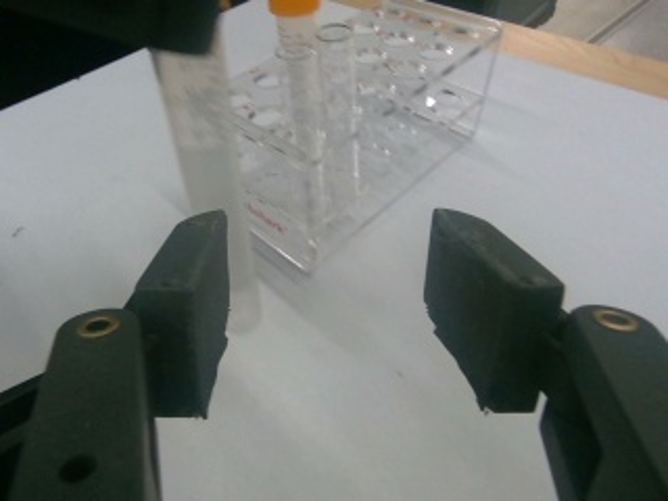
The spot at column 44, row 353 has a depth from the camera of 20 centimetres.
Out of the spot at column 554, row 26 and the spot at column 535, row 115, the one further from the camera is the spot at column 554, row 26.
From the viewpoint of this photo, the spot at column 391, row 74 is 23 centimetres away.
Measured from the camera, the spot at column 99, row 255 is 24 centimetres away.
Between the spot at column 408, row 80 and the spot at column 257, row 466, the one closer to the camera is the spot at column 257, row 466.
distance from the spot at column 391, row 74 to the spot at column 257, row 466 is roughly 19 centimetres
